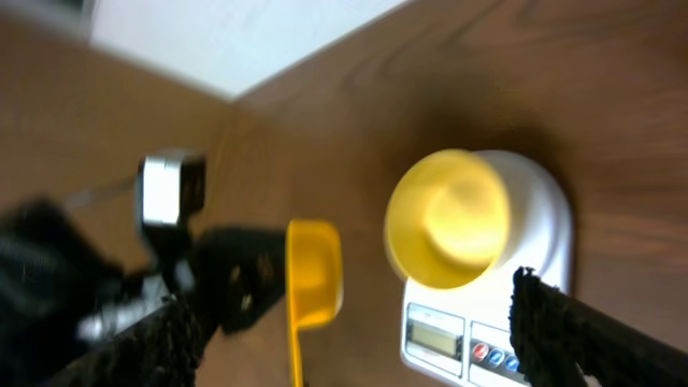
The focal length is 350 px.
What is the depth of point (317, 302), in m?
0.188
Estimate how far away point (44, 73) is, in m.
0.723
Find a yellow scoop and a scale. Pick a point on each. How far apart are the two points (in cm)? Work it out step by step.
Yellow scoop: at (314, 247), depth ≈ 19.9 cm
Scale: at (457, 348), depth ≈ 32.4 cm
Offset in the image plane ≈ 16.9 cm
Depth offset = 32.4 - 19.9 = 12.5 cm
Straight-line distance = √(offset in the image plane² + depth offset²) = √(16.9² + 12.5²) = 21.0 cm
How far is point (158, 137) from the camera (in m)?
0.855
